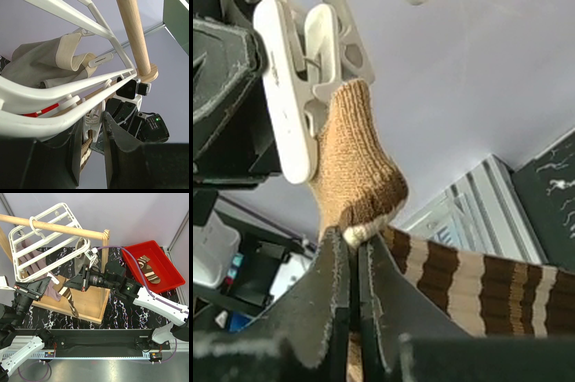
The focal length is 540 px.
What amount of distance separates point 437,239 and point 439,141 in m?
0.137

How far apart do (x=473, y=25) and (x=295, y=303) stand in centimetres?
59.0

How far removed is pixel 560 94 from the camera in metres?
0.702

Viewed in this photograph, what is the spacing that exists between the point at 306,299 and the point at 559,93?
2.206 feet

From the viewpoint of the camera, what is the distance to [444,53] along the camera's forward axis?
64.7 centimetres

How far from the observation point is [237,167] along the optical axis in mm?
221

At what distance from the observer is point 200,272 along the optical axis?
540 mm

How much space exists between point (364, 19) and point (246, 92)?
47.4cm

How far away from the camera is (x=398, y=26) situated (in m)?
0.619

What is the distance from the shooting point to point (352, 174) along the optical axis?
13.8 cm

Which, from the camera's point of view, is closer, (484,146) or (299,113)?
(299,113)

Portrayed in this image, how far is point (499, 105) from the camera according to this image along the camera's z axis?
0.707m

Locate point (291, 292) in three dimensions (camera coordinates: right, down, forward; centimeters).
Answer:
(-1.6, 1.7, 9.3)

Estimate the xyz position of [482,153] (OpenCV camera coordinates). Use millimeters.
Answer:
(139, -53, 763)

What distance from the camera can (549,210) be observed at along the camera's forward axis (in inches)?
25.62

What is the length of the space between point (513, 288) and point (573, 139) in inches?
20.84

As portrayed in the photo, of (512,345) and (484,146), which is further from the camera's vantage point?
(484,146)

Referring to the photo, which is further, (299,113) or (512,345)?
(299,113)

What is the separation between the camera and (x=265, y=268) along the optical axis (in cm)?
58.3

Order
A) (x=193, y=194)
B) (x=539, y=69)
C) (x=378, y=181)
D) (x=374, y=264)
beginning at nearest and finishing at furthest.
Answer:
(x=374, y=264)
(x=378, y=181)
(x=193, y=194)
(x=539, y=69)

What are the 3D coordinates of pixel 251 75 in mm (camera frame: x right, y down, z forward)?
(-39, -34, 157)

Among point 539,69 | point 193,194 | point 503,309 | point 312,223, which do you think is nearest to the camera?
point 503,309
